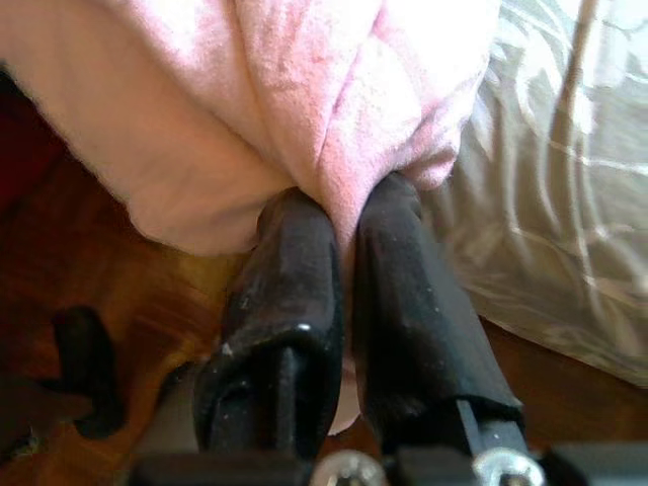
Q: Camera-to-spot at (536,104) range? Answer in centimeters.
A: roughly 23.8 cm
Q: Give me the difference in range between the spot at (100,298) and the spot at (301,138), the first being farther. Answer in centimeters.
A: roughly 58.7 cm
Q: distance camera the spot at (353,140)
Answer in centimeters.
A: roughly 6.7 cm
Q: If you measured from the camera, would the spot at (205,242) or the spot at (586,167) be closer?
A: the spot at (205,242)
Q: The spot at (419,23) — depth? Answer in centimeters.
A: roughly 8.0 cm
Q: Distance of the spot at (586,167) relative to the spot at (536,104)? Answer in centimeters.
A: roughly 5.0 cm
